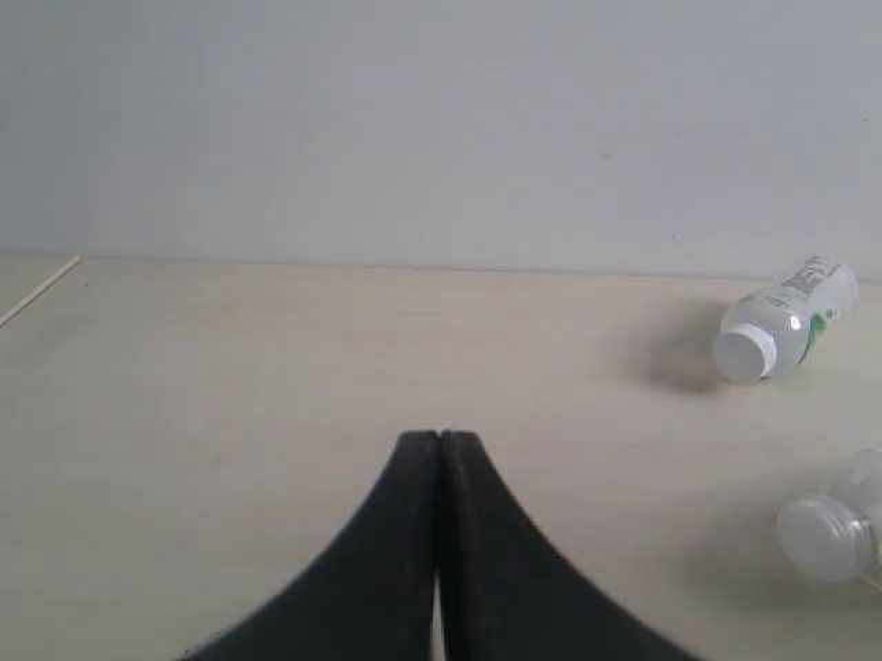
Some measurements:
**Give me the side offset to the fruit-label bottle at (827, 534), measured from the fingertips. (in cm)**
18.4 centimetres to the right

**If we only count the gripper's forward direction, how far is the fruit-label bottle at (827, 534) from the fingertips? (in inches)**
About 6.5 inches

